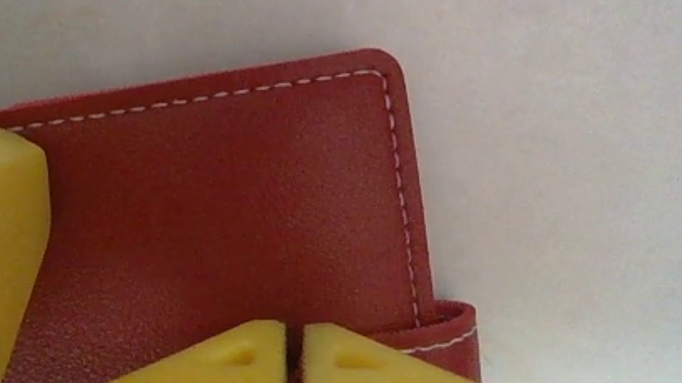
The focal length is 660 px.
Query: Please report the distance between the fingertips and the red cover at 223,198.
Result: 2.5 cm.
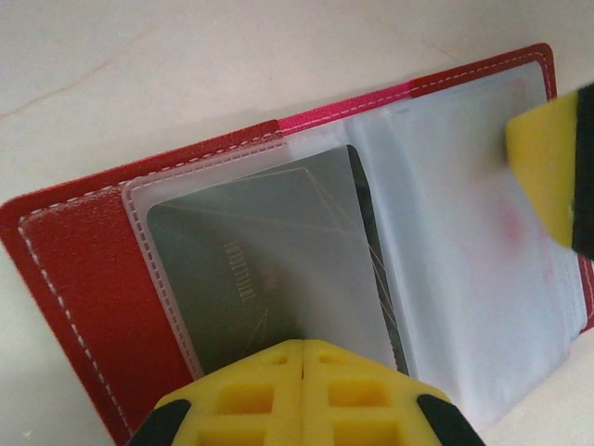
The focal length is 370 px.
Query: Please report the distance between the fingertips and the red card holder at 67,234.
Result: 6.2 cm.
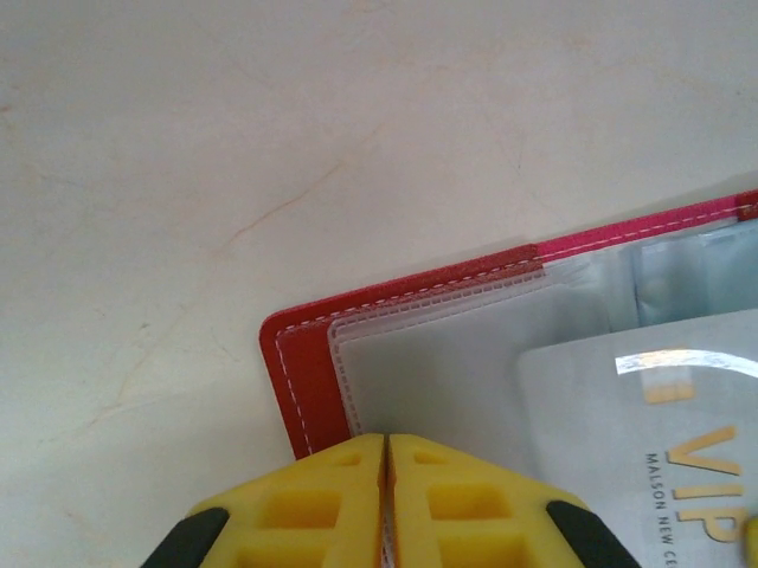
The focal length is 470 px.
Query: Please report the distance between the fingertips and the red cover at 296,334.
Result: 3.1 cm.
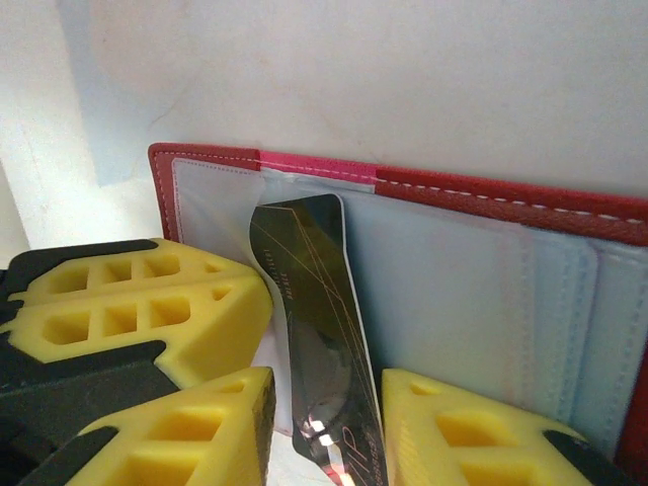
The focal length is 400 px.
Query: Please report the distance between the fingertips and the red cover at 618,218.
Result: 6.7 cm.
